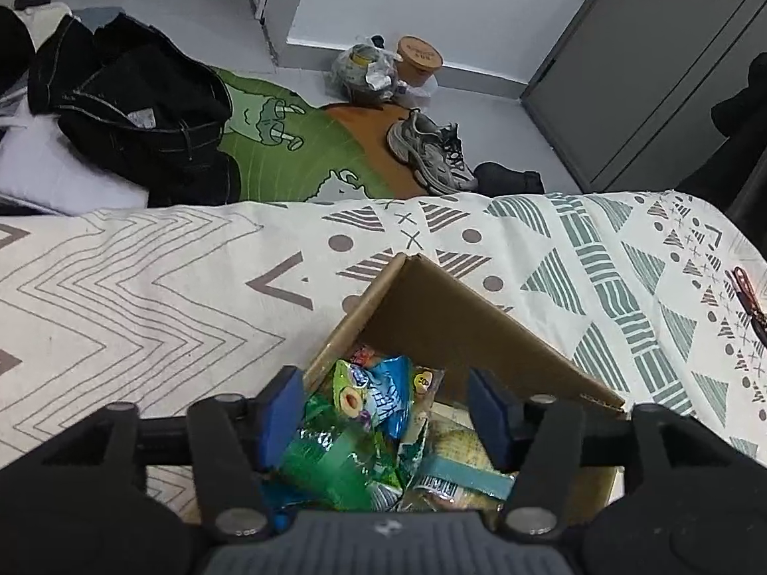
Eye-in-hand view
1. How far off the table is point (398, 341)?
about 2.6cm
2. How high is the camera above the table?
about 27.2cm
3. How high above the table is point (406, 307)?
about 5.4cm
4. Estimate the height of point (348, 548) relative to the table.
about 21.0cm
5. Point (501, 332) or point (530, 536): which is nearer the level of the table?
point (501, 332)
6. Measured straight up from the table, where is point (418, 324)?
about 4.8cm
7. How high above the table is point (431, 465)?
about 5.1cm
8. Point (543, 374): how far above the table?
about 7.9cm
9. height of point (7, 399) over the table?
about 0.0cm
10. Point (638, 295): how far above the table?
about 0.0cm
